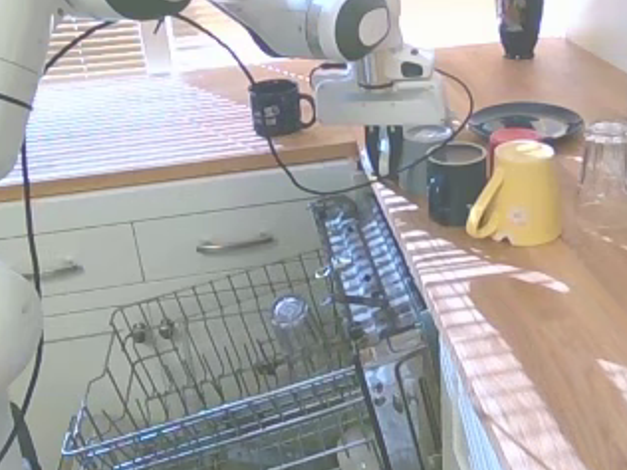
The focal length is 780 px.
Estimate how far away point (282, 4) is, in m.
1.022
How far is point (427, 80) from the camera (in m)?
1.104
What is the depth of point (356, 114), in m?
1.162
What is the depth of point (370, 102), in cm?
114.8
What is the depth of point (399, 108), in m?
1.142
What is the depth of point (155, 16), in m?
0.654
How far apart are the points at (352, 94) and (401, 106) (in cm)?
7.6
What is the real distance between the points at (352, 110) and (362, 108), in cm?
1.6
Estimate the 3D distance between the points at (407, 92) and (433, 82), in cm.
4.5
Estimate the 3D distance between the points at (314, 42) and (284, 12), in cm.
5.9
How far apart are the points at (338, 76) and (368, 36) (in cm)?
15.4
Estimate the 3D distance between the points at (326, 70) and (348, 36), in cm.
17.7
